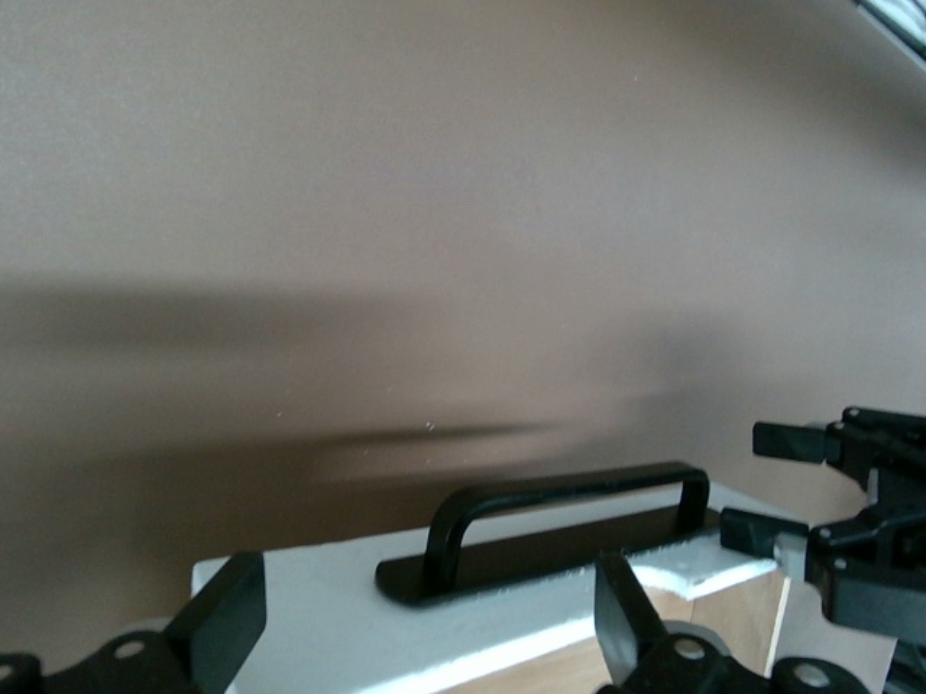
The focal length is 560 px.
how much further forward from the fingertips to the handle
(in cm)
about 6.5 centimetres
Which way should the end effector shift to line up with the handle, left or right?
right
